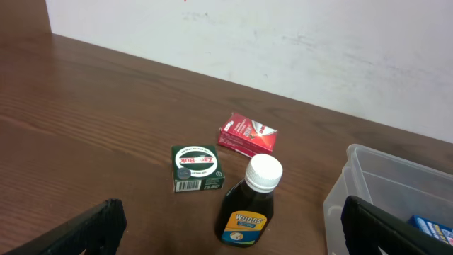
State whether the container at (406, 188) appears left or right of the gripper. right
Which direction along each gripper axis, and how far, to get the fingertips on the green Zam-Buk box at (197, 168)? left: 3.9 centimetres, then down: 10.4 centimetres, then forward: 17.0 centimetres
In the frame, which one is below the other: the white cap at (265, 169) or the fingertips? the fingertips
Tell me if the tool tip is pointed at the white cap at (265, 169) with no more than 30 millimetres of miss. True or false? false
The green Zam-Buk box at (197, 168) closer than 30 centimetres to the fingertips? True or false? true
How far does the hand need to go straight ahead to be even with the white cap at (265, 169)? 8.9 centimetres
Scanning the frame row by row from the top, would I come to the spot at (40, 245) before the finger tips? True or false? false
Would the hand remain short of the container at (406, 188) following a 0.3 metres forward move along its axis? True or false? false
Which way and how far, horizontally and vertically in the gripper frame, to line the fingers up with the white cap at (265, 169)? right: 3.2 centimetres, then down: 4.5 centimetres
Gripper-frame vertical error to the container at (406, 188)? down: 13.9 centimetres
